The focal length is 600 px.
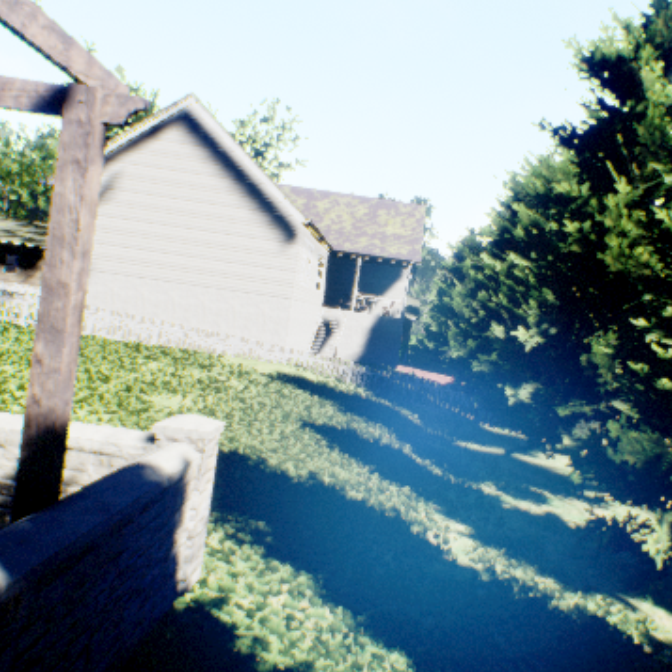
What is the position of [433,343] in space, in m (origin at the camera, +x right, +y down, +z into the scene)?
(7.90, 0.61, 47.04)

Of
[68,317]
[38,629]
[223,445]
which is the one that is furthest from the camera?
[223,445]

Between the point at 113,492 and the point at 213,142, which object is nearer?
the point at 113,492

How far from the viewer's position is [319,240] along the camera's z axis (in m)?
30.7

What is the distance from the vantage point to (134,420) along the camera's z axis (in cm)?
1143

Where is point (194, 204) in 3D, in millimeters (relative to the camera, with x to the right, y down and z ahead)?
(-5791, -5561, 26632)

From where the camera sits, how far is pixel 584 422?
13.5 metres

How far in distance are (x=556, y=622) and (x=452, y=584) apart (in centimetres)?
134

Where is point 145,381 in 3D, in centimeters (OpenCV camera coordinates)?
(-454, 112, 1551)

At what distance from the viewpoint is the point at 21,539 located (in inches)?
115

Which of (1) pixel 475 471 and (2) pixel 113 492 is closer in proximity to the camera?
(2) pixel 113 492

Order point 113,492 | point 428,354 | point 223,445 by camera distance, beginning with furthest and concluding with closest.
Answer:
point 428,354 → point 223,445 → point 113,492

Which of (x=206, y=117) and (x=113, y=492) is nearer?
(x=113, y=492)

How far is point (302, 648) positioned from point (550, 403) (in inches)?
388

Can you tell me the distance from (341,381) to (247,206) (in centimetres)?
872

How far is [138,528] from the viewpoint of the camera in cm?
401

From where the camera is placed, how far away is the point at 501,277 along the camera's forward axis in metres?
24.1

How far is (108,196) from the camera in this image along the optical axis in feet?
88.6

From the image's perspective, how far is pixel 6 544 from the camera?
283 centimetres

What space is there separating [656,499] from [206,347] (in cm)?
1884

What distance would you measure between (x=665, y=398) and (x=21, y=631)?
8517 mm

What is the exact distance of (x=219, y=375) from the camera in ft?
60.7

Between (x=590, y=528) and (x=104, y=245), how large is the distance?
23408 millimetres
